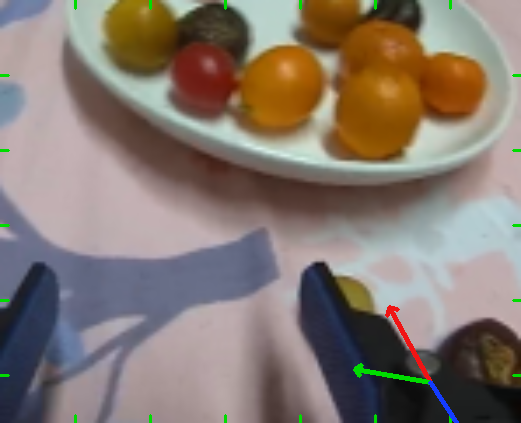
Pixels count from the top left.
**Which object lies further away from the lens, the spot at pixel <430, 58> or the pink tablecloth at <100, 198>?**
spot at pixel <430, 58>

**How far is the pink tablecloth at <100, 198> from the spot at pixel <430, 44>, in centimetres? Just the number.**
23.2

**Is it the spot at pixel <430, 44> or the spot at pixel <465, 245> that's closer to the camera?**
spot at pixel <465, 245>

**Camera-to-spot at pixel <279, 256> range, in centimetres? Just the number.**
18.2

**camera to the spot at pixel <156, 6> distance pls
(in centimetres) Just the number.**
20.5

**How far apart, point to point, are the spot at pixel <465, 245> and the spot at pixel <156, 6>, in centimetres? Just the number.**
18.2

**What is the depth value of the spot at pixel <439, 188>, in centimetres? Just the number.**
22.0

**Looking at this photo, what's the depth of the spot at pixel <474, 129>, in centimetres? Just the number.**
22.0

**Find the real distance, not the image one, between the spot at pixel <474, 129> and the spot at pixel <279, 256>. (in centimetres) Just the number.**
12.1

